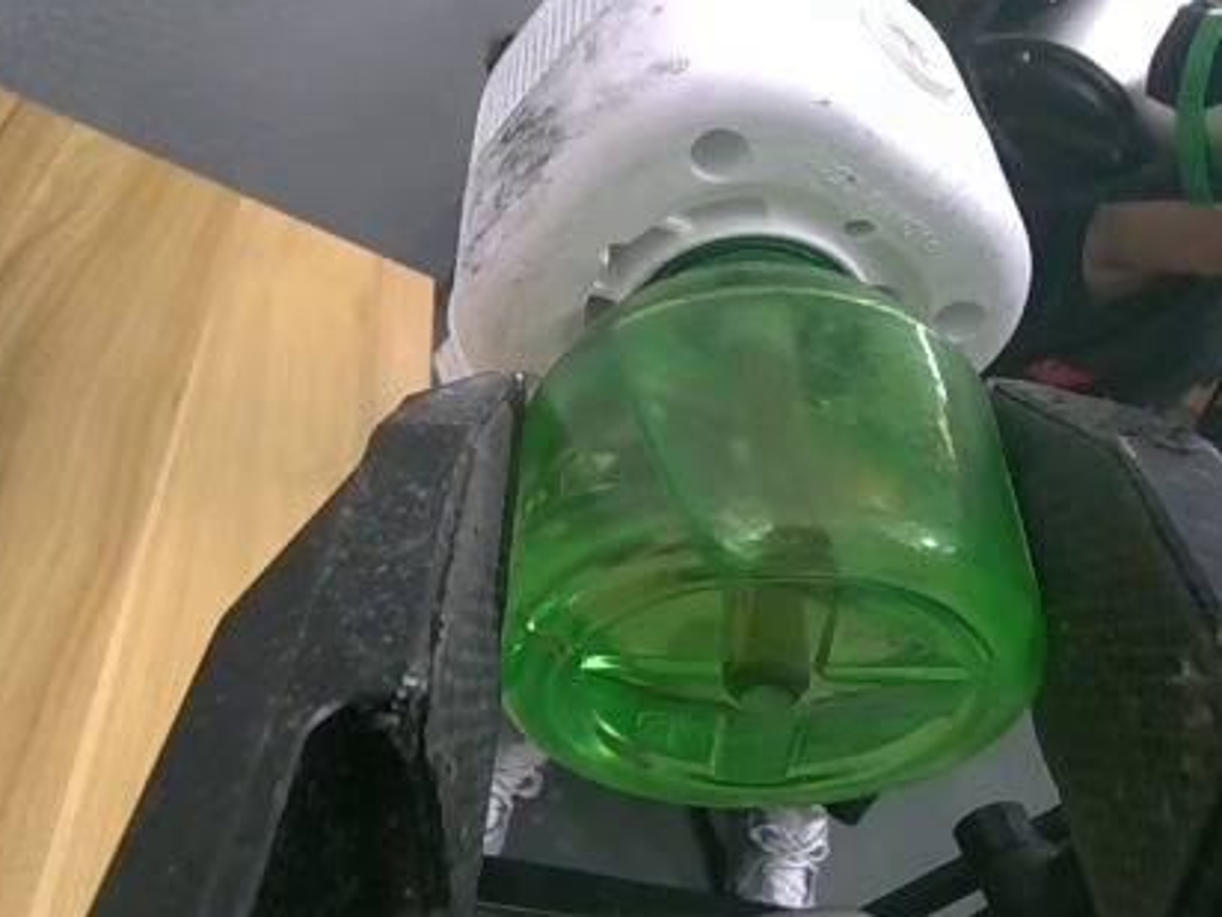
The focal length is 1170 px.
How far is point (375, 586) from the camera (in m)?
0.067
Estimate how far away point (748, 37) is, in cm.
10.1
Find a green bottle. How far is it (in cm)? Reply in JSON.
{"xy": [763, 565], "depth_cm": 8.1}
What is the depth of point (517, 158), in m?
0.110
